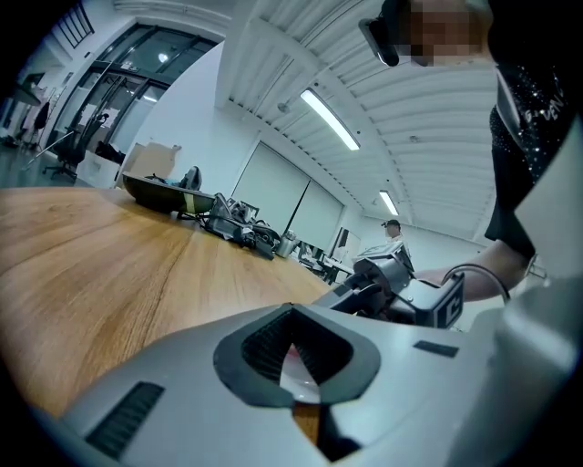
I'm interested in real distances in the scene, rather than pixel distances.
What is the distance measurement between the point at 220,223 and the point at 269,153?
3.32m

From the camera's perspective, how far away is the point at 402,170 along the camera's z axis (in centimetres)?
221.3

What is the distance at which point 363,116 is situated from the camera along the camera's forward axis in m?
1.54

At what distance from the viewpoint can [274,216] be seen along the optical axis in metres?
3.70

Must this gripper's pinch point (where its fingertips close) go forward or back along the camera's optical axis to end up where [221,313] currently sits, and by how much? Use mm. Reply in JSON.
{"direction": "forward", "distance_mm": 56}

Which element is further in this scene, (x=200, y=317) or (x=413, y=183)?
(x=413, y=183)

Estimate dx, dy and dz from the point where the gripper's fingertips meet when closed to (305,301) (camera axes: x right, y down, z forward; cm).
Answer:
(2.8, 11.4, 21.0)

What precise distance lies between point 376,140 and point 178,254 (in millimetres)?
2763

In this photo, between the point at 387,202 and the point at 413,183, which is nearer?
the point at 413,183

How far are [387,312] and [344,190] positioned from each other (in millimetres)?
4864

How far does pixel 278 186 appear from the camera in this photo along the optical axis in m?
3.54

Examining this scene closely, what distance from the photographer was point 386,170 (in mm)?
2248

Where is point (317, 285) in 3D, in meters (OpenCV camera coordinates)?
(0.098, 0.193, 0.486)

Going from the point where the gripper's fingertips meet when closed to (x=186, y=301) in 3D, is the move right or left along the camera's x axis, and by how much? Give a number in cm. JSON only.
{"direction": "left", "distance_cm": 15.1}

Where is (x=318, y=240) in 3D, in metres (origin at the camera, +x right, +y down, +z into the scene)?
(0.920, 0.214, 4.566)

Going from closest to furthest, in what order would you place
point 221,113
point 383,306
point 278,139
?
1. point 383,306
2. point 221,113
3. point 278,139

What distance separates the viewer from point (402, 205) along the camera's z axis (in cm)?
309.7

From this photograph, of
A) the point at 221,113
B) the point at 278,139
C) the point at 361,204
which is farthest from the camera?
the point at 361,204

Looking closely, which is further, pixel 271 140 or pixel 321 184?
pixel 321 184

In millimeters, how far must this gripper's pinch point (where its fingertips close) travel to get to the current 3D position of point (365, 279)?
99

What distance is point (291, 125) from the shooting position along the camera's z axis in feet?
8.44

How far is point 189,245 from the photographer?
1.046 feet

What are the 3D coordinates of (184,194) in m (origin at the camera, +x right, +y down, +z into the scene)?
(-0.392, -0.145, 0.422)

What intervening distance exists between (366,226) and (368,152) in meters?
2.92

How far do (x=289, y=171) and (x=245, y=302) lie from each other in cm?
382.1

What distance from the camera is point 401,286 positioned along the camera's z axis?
12.1cm

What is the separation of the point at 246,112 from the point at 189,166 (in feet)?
5.91
